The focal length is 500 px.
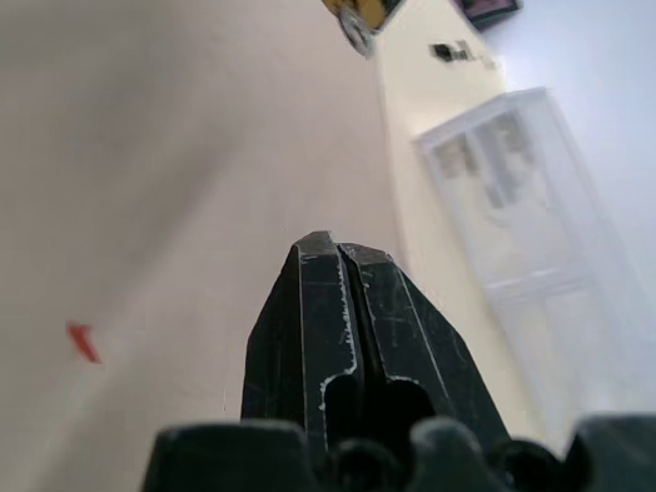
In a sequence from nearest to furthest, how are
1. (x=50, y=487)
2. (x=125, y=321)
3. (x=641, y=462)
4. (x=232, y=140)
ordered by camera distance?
1. (x=641, y=462)
2. (x=50, y=487)
3. (x=125, y=321)
4. (x=232, y=140)

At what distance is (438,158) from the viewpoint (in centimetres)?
42.0

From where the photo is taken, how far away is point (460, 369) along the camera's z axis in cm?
6.4

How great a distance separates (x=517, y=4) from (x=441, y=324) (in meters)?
0.863

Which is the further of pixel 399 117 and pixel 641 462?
pixel 399 117

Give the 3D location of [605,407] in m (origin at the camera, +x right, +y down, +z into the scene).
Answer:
(0.229, 0.133, 0.420)

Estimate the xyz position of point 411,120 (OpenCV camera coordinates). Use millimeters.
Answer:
(73, -109, 429)

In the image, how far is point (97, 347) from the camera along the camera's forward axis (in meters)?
0.154

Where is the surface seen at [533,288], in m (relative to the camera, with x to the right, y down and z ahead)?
(0.170, 0.035, 0.415)

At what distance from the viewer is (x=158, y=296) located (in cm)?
17.9

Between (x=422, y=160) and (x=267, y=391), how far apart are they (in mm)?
379

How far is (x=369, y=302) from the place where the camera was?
70 mm

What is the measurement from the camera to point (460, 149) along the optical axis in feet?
1.351

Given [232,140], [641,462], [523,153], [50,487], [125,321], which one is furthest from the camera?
[523,153]

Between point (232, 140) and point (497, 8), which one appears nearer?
point (232, 140)

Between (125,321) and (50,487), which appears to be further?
(125,321)

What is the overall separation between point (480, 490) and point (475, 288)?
385 mm

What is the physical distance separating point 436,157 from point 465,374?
37.6 cm

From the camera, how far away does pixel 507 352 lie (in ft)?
1.401

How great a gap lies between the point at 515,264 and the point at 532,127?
11.2 centimetres

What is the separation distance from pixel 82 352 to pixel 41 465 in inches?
1.28

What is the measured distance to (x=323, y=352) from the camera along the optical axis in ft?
0.203

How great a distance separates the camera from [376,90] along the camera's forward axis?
39.7 centimetres
